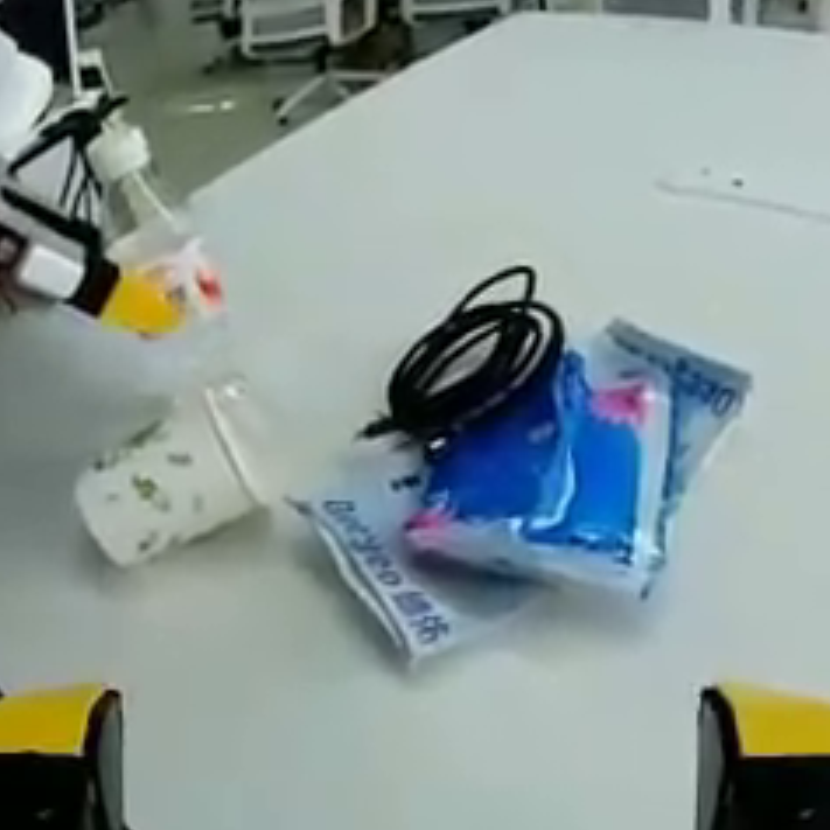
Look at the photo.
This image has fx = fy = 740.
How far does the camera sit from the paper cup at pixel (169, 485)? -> 32.4 cm
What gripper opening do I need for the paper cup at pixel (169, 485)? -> 5.4 cm
